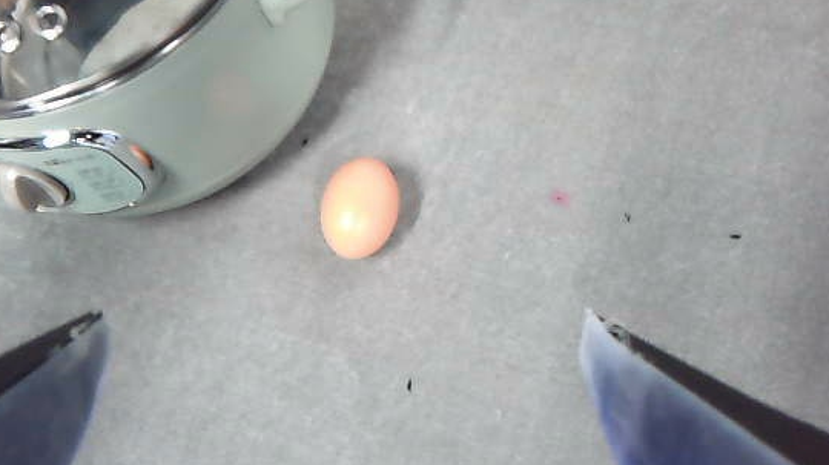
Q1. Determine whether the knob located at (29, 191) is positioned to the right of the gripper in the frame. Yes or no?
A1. no

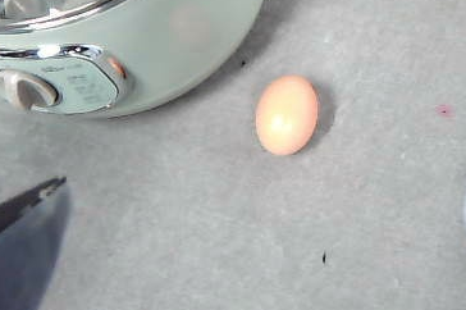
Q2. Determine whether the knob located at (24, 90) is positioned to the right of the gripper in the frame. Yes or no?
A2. no

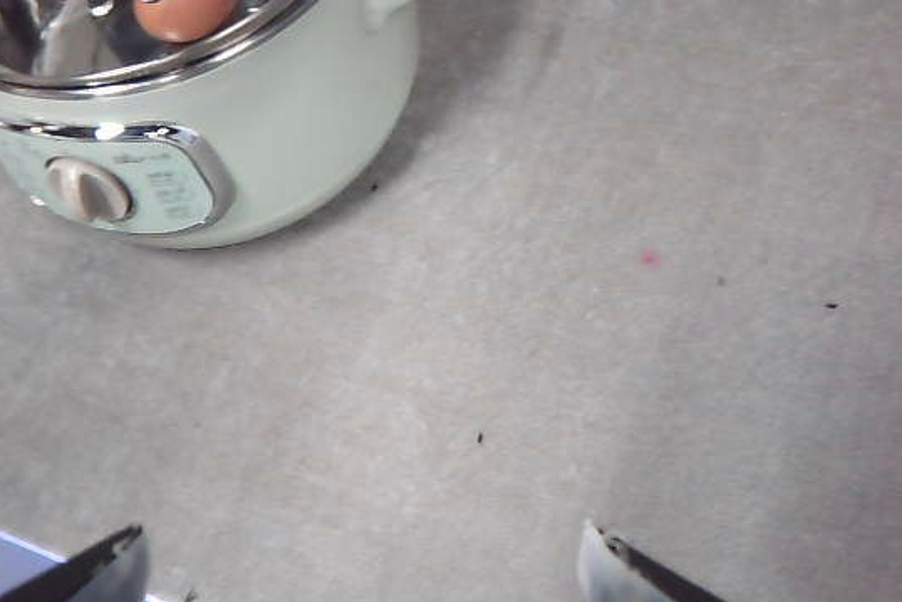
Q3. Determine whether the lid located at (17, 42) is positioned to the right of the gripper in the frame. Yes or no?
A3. no

